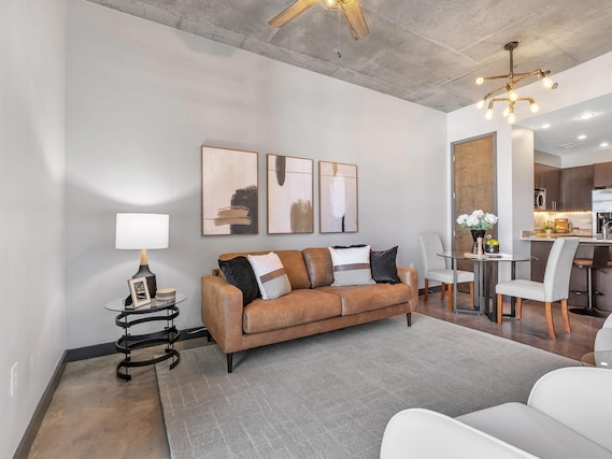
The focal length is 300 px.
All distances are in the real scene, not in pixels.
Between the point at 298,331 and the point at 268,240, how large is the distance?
128 centimetres

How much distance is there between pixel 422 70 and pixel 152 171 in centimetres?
352

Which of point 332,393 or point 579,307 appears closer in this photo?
point 332,393

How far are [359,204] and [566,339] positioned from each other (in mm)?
2705

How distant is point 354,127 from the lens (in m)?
4.38

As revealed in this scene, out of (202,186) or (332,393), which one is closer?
(332,393)

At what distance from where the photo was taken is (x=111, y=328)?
2.77 metres

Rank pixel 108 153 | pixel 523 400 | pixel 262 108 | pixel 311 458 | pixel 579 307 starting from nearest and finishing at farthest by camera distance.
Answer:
pixel 311 458 → pixel 523 400 → pixel 108 153 → pixel 262 108 → pixel 579 307

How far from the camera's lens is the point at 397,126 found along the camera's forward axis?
484cm

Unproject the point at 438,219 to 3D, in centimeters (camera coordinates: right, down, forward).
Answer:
(231, -17, 534)

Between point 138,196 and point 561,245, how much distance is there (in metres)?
4.27

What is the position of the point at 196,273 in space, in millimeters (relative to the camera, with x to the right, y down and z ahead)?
(-1154, 463, 3159)

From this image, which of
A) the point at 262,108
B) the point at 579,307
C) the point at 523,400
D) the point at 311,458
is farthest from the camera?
the point at 579,307

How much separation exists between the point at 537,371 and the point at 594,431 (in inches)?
65.8

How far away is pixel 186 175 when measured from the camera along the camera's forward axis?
312cm

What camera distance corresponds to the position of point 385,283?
11.3 ft

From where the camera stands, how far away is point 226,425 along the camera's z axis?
5.71ft

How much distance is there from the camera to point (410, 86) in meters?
4.43

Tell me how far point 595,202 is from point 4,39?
8593 mm

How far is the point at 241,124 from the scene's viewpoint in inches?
136

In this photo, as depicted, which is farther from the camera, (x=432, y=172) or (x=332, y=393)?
(x=432, y=172)

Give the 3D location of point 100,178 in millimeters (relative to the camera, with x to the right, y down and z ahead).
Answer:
(-1866, -459, 2715)

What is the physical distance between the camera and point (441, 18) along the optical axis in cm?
295
